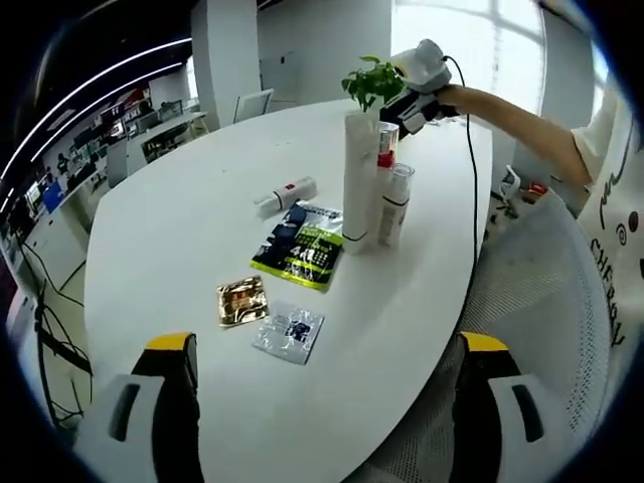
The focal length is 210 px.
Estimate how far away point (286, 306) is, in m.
0.242
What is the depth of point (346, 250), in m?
0.294
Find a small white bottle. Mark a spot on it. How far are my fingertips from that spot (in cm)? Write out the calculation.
Where the fingertips would meet: at (322, 322), depth ≈ 12.4 cm
Small white bottle: at (396, 193), depth ≈ 24.0 cm
Forward = object depth − fingertip depth = 24.0 − 12.4 = 11.6 cm
Right of the fingertips ≈ 8.6 cm
Down from the fingertips ≈ -10.6 cm
Straight-line distance = √(forward² + right² + down²) = √(11.6² + 8.6² + (-10.6)²) = 17.9 cm
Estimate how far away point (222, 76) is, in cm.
182.2
